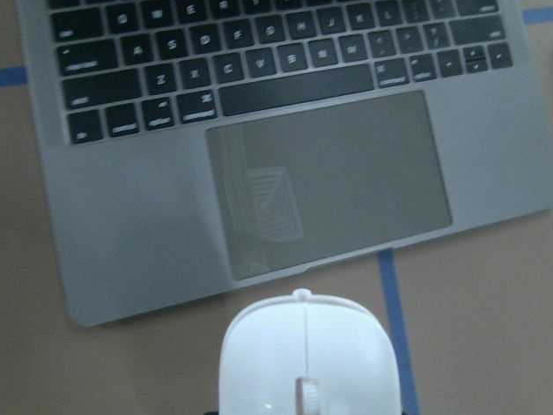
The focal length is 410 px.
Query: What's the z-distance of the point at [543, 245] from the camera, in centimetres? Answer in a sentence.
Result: Measured from the camera, the point at [543, 245] is 26.9 centimeters away.
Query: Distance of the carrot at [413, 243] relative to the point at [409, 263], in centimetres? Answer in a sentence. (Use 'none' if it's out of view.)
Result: none
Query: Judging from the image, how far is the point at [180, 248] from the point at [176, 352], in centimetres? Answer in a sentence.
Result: Measured in 3D, the distance from the point at [180, 248] to the point at [176, 352] is 5.7 centimeters.
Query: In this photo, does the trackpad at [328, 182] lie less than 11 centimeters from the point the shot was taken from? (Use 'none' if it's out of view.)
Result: no
